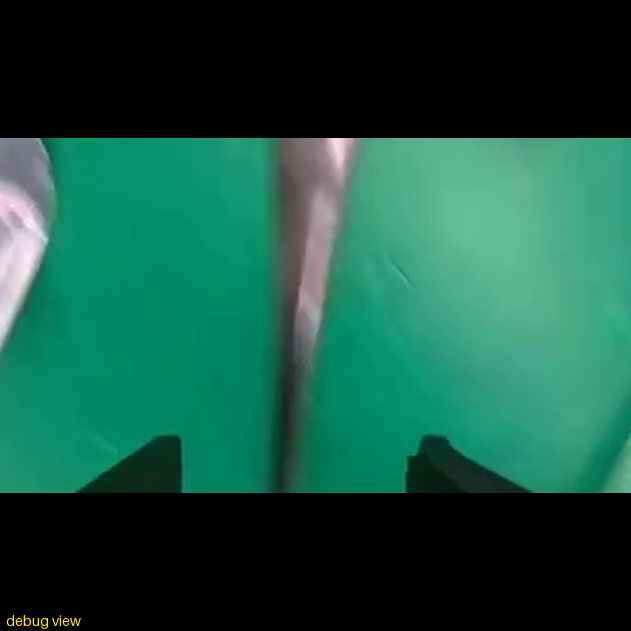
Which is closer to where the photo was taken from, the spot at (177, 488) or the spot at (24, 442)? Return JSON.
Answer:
{"result": "spot at (177, 488)"}
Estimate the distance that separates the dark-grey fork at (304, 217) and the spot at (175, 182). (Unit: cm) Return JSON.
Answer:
{"result_cm": 3.1}
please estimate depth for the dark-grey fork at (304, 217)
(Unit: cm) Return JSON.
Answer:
{"result_cm": 14.7}
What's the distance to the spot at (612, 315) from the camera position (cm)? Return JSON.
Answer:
{"result_cm": 14.9}
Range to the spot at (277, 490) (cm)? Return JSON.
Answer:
{"result_cm": 14.7}
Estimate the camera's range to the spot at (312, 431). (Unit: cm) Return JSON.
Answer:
{"result_cm": 14.7}
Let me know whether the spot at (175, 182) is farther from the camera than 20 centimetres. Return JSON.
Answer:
{"result": false}
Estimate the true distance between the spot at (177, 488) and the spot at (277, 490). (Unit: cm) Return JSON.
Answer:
{"result_cm": 5.9}
